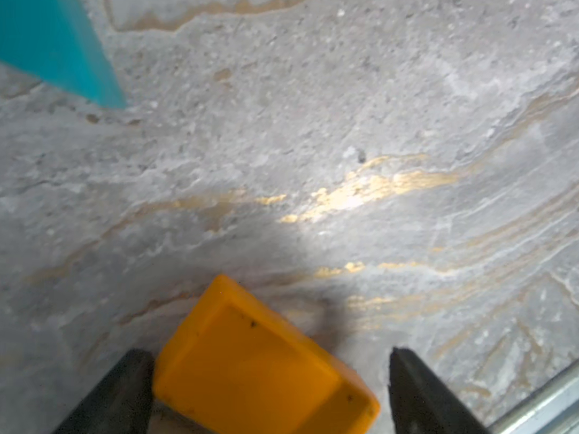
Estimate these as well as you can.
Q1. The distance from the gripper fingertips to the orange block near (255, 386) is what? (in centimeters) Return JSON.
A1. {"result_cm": 1.0}

